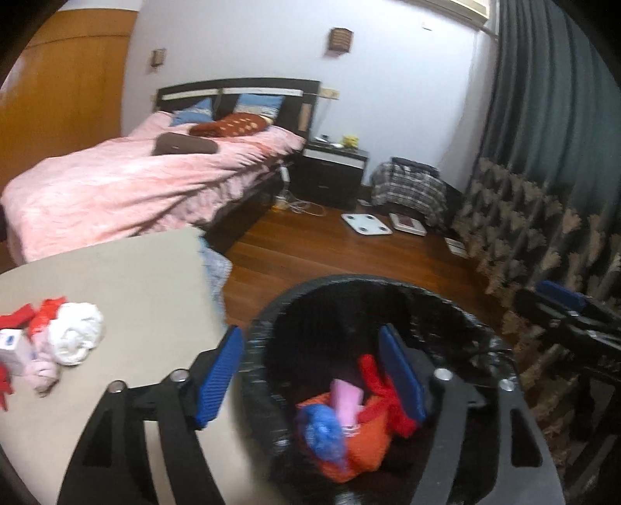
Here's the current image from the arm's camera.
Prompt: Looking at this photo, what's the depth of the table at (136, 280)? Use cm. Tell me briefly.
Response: Roughly 27 centimeters from the viewpoint.

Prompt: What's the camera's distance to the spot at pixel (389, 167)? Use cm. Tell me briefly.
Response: Around 166 centimeters.

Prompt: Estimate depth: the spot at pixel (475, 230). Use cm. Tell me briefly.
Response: The camera is 146 centimeters from the spot at pixel (475, 230).

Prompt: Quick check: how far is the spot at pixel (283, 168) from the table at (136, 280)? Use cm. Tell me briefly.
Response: I'd say 146 centimeters.

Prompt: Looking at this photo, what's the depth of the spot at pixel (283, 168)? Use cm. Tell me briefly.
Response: Estimated at 155 centimeters.

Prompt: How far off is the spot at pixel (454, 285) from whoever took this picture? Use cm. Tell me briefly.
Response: Approximately 126 centimeters.

